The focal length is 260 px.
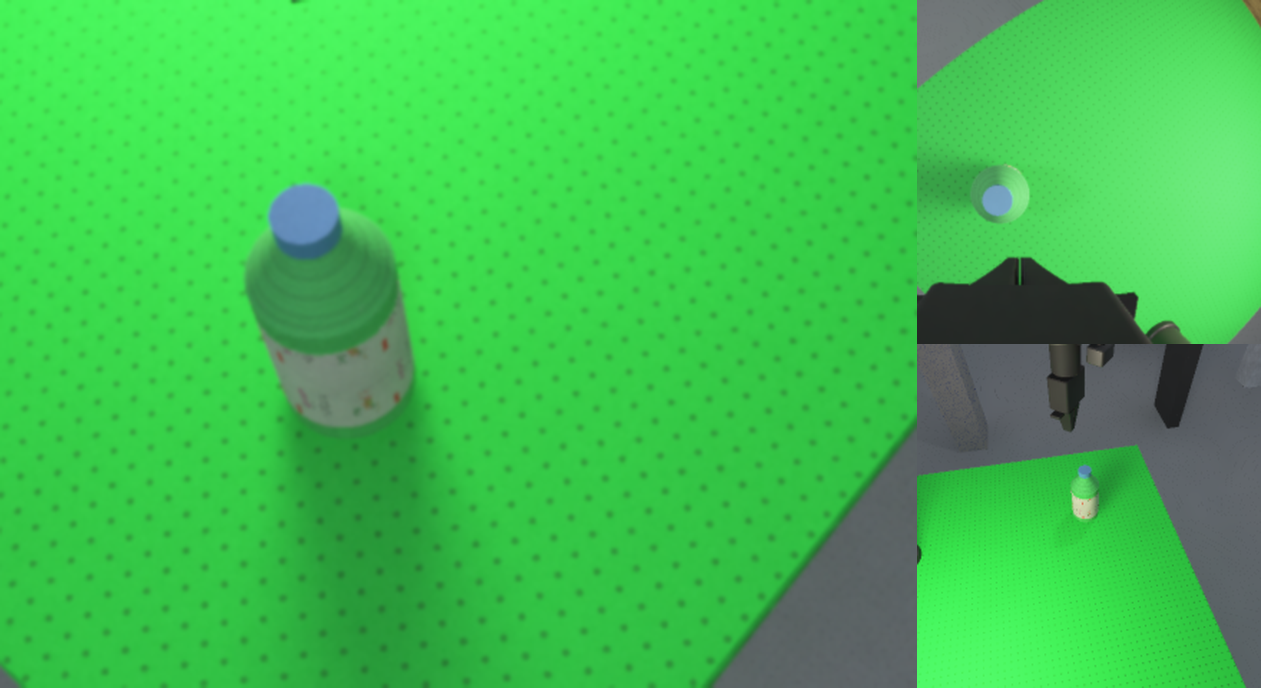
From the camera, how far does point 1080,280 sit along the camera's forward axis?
1.453 ft

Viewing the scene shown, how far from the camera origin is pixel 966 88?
377 mm

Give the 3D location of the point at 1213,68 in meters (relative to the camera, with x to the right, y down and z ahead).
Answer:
(0.284, -0.219, 0.516)

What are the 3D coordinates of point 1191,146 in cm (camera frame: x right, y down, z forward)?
(20.4, -4.9, 49.8)

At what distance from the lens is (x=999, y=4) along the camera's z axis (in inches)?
37.87

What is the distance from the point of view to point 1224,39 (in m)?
0.530

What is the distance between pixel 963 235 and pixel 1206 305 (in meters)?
0.558

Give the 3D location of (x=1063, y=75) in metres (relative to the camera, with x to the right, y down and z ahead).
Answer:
(-0.038, -0.161, 0.422)

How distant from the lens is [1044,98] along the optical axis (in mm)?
414

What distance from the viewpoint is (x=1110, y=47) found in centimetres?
44.6

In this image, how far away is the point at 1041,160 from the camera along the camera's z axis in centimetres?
41.6

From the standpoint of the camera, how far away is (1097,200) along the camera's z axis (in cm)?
44.5

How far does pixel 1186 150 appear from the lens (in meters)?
0.495
